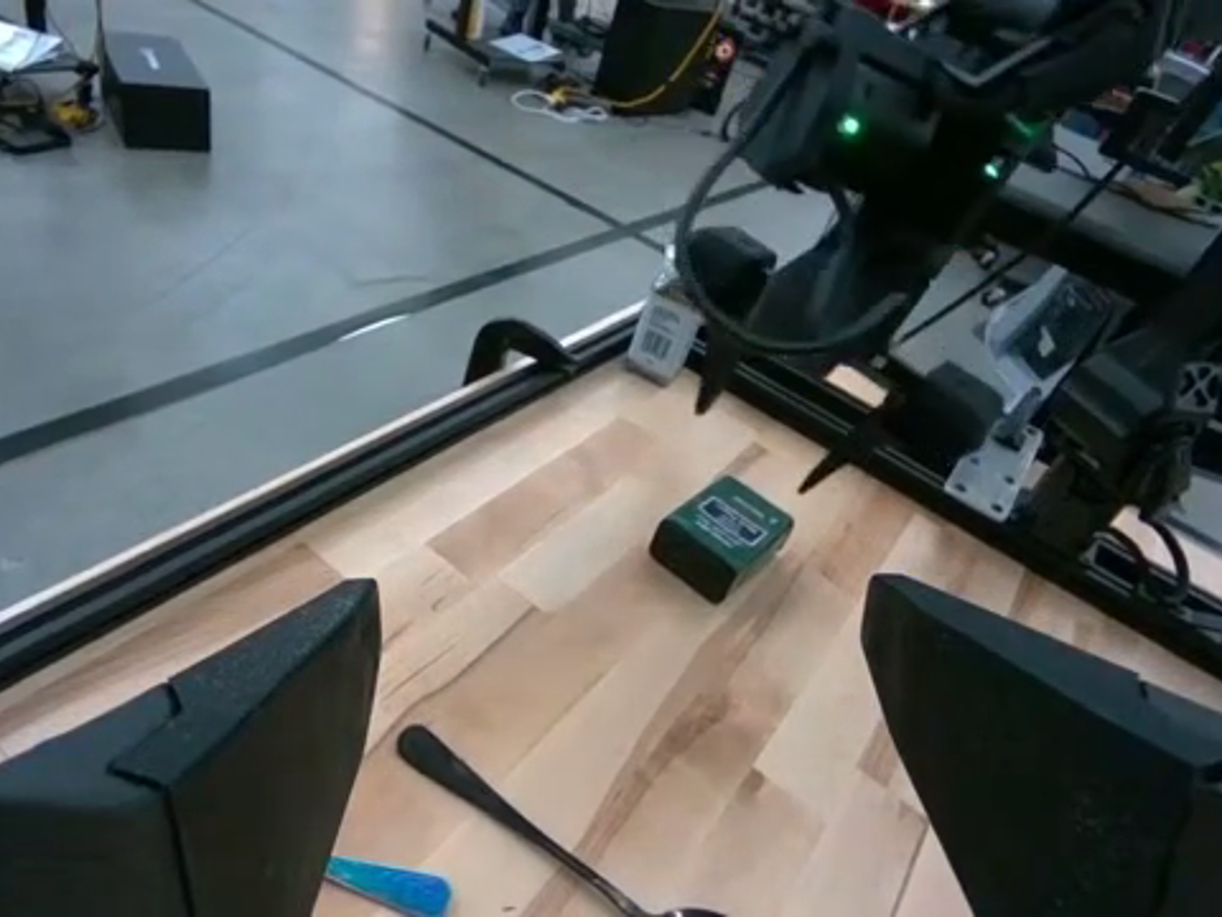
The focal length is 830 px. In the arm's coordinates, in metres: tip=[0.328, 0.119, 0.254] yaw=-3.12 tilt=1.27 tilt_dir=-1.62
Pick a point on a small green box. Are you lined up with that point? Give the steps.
Small green box: at (721, 536)
Going straight down, the gripper lands: below the image
Offset right in the image ≈ 0.154 m
Offset up in the image ≈ 0.307 m
Image right, in the arm's axes = (cos(yaw), sin(yaw)) = (cos(-3.12), sin(-3.12)) = (-1.000, -0.022)
Image up, in the arm's axes = (-sin(yaw), cos(yaw)) = (0.022, -1.000)
Move = offset right × image right + offset up × image up = 0.154 × (-1.000, -0.022) + 0.307 × (0.022, -1.000) = (-0.147, -0.310) m
Goal = tip + move = (0.328, 0.119) + (-0.147, -0.310) = (0.181, -0.191) m
Distance to move = √((-0.147)² + (-0.310)²) = 0.343 m
Lined up (within 0.02 m)? 0.343 ≥ 0.02, so no
